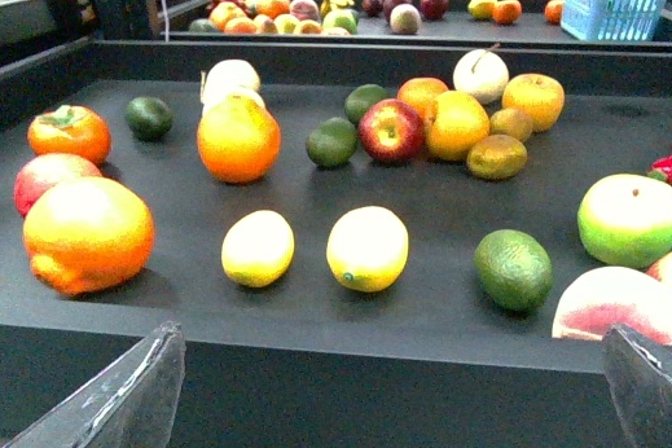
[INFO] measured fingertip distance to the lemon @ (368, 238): 30.8 centimeters
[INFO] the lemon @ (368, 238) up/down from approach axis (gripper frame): down: 14.3 centimeters
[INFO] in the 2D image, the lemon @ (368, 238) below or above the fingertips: above
